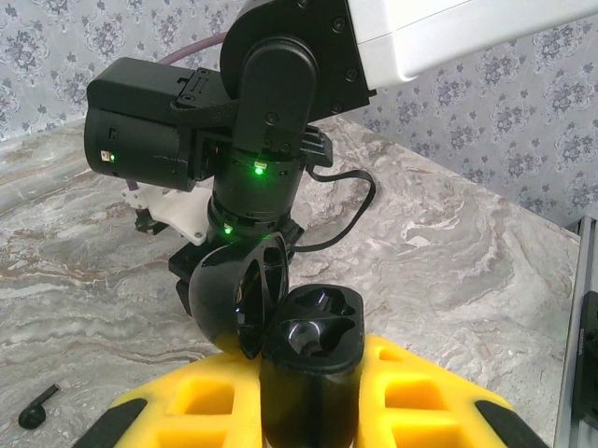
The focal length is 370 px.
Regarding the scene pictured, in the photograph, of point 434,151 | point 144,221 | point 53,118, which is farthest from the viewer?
point 434,151

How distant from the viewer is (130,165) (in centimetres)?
21.1

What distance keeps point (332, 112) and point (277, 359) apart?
0.146 meters

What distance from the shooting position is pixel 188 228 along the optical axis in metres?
0.285

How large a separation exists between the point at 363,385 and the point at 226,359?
28 mm

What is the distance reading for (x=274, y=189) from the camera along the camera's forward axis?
22.5cm

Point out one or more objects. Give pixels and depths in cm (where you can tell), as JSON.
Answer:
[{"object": "open charging case", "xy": [313, 359], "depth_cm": 6.7}, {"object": "thin black lead", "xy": [373, 189]}, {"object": "purple cable", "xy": [192, 51]}]

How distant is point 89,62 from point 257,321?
0.632 m

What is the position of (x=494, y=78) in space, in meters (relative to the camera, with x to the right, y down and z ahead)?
(0.328, -0.251, 0.624)

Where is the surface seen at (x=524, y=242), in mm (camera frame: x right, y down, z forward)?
(332, 27, 546)

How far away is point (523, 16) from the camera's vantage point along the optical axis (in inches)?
6.39

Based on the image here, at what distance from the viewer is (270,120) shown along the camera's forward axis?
178mm

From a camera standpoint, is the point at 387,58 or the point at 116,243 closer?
the point at 387,58

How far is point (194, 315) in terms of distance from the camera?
0.072m

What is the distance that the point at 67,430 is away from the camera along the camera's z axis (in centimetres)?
26.8

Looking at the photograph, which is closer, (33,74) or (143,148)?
(143,148)

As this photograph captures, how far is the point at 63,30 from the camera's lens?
504mm

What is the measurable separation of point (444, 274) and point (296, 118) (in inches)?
14.12
